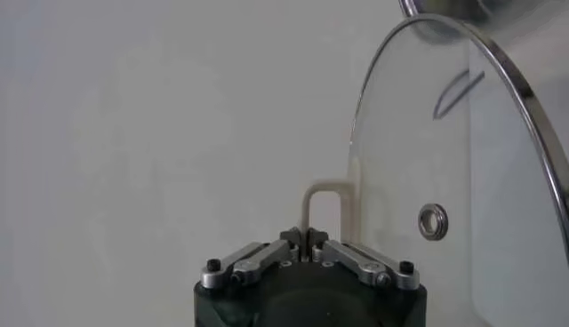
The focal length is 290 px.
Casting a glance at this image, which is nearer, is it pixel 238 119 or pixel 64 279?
pixel 238 119

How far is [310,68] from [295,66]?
2.9 centimetres

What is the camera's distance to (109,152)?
59.0 cm

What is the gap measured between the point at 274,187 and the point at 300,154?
0.082 meters

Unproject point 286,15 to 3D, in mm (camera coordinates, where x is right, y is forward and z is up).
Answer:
(1, 552, 282)

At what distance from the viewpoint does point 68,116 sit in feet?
1.951

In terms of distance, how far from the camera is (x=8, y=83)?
59.9 centimetres

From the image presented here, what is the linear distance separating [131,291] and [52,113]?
0.402 m

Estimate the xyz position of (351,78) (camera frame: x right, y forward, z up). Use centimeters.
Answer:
(12.5, 55.9, 16.5)

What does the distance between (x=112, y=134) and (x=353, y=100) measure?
486mm

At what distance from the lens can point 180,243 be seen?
23.27 inches

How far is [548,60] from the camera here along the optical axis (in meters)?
0.368

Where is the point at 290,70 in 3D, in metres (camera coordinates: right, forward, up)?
(0.008, 0.557, 0.179)

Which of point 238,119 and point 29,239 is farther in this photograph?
point 29,239

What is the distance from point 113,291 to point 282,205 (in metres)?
0.406

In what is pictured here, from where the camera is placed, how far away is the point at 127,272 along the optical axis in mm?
610

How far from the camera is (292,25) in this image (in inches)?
21.77

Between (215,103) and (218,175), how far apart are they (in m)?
0.140

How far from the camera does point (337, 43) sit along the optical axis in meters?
0.549

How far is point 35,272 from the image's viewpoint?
0.624 meters
